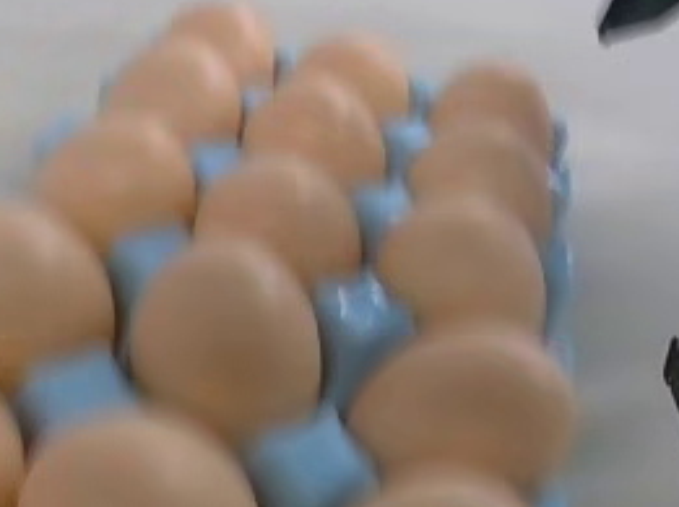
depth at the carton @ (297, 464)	18.3 centimetres.
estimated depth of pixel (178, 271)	20.4 centimetres.
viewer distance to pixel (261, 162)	24.5 centimetres.
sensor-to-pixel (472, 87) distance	30.8 centimetres.
